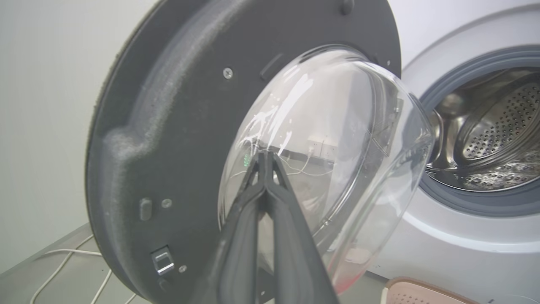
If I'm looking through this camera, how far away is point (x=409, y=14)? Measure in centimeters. Looks like 36.1 centimeters.
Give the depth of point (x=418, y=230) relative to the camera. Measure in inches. About 19.6 inches from the camera.
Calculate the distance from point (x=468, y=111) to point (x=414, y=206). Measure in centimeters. Just about 44.6 centimeters.
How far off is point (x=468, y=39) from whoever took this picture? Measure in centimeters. Its depth is about 34.7 centimeters.
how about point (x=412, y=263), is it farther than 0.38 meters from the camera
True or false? True
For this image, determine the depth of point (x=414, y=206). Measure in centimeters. 50.2 centimeters or so.
